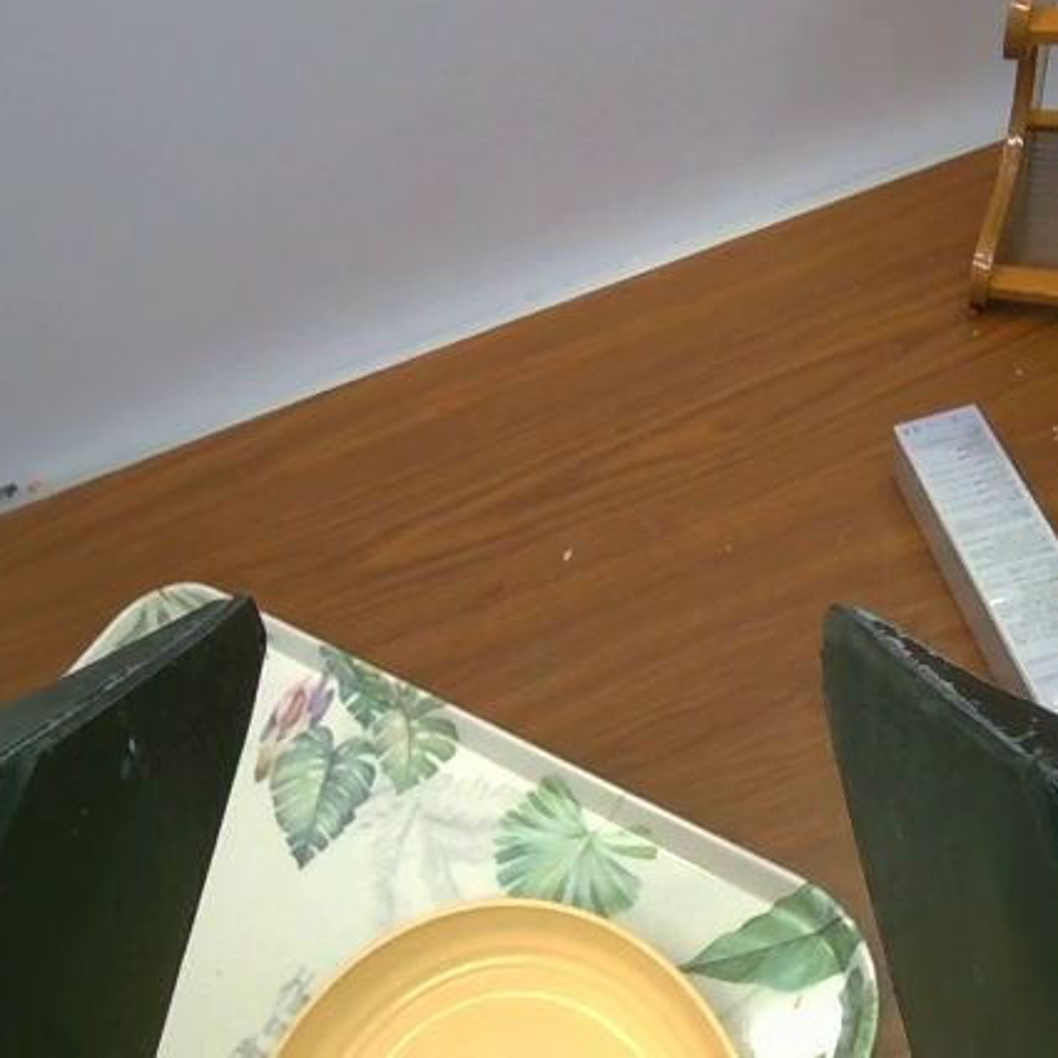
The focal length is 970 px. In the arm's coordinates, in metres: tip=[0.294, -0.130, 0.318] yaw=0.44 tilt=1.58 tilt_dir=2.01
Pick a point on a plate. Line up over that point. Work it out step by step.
Plate: pixel (489, 977)
Going straight down, the gripper lands at: (746, 1048)
Offset right in the image ≈ -0.098 m
Offset up in the image ≈ 0.026 m
Image right, in the arm's axes = (cos(yaw), sin(yaw)) = (cos(0.44), sin(0.44)) = (0.905, 0.426)
Image up, in the arm's axes = (-sin(yaw), cos(yaw)) = (-0.426, 0.905)
Move = offset right · image right + offset up · image up = -0.098 · (0.905, 0.426) + 0.026 · (-0.426, 0.905) = (-0.100, -0.018) m
Target = tip + move = (0.294, -0.130) + (-0.100, -0.018) = (0.194, -0.148) m
Distance to move = √((-0.100)² + (-0.018)²) = 0.102 m
Lined up before moving (within 0.02 m)? 0.102 ≥ 0.02, so no
